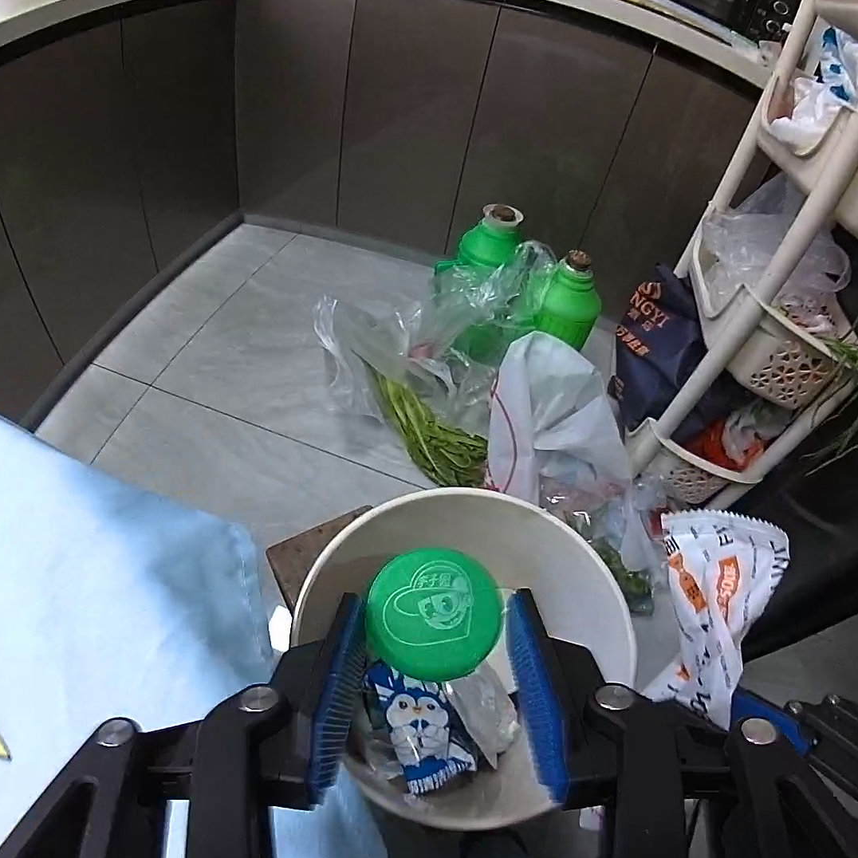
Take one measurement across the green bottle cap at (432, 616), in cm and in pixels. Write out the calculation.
True span ≈ 3.6 cm
Opposite edges: (424, 681), (441, 547)
Span in pixels = √((441 − 424)² + (681 − 547)²) = 135 px
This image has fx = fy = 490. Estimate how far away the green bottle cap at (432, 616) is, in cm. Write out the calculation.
Depth = focal length × true span / span in pixels = 490 × 3.6 / 135 = 13.1 cm
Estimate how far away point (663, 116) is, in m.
0.664
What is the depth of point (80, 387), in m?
0.835
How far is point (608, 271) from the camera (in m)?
1.011
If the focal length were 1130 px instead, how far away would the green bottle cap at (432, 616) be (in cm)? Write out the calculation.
Depth = focal length × true span / span in pixels = 1130 × 3.6 / 135 = 30.1 cm
